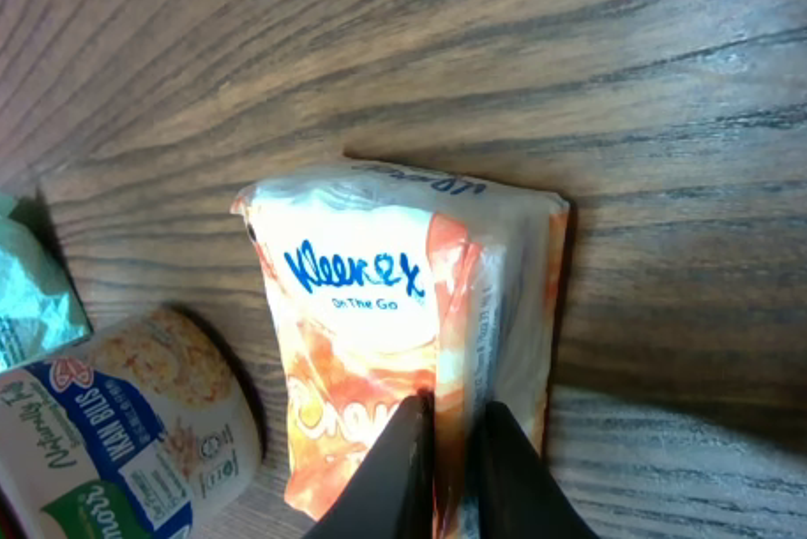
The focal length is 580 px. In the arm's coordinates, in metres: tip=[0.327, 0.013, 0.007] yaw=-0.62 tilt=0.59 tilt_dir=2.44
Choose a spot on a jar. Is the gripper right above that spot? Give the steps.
Jar: pixel (96, 416)
Where the gripper would land: (458, 428)
Offset right in the picture: about -0.096 m
Offset up in the picture: about -0.032 m, after correcting for the viewing angle (in raw pixels, the point is above the landing spot)
Picture right, in the arm's axes = (cos(yaw), sin(yaw)) = (cos(-0.62), sin(-0.62)) = (0.814, -0.581)
Picture up, in the arm's axes = (-sin(yaw), cos(yaw)) = (0.581, 0.814)
Move = offset right * picture right + offset up * picture up = -0.096 * (0.814, -0.581) + (-0.032) * (0.581, 0.814) = (-0.097, 0.030) m
Target = tip + move = (0.327, 0.013) + (-0.097, 0.030) = (0.230, 0.043) m
Distance to move = sqrt((-0.097)^2 + 0.030^2) = 0.102 m
Lined up (within 0.02 m)? 0.102 >= 0.02, so no
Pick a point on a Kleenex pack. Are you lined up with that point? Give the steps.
Kleenex pack: pixel (392, 310)
Where the gripper would land: (458, 428)
Offset right in the picture: about -0.010 m
Offset up in the picture: about 0.020 m
Picture right, in the arm's axes = (cos(yaw), sin(yaw)) = (cos(-0.62), sin(-0.62)) = (0.814, -0.581)
Picture up, in the arm's axes = (-sin(yaw), cos(yaw)) = (0.581, 0.814)
Move = offset right * picture right + offset up * picture up = -0.010 * (0.814, -0.581) + 0.020 * (0.581, 0.814) = (0.003, 0.022) m
Target = tip + move = (0.327, 0.013) + (0.003, 0.022) = (0.330, 0.035) m
Distance to move = sqrt(0.003^2 + 0.022^2) = 0.022 m
Lined up (within 0.02 m)? 0.022 >= 0.02, so no
